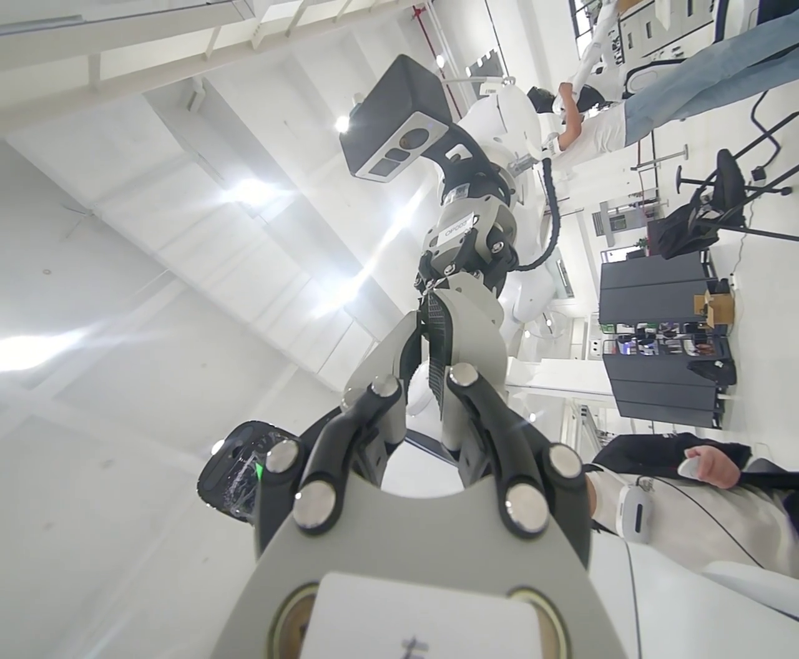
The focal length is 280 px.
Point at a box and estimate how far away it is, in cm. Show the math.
Location: (716, 307)
Opposite edges: (714, 294), (714, 326)
Apparent size = 326 - 294 = 32 px
True size ≈ 40.2 cm
Distance from the camera = focal length × true size / apparent size = 280 × 40.2 / 32 = 351.8 cm
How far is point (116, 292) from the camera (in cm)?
338.4
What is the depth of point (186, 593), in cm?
344.0
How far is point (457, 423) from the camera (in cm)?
8.7
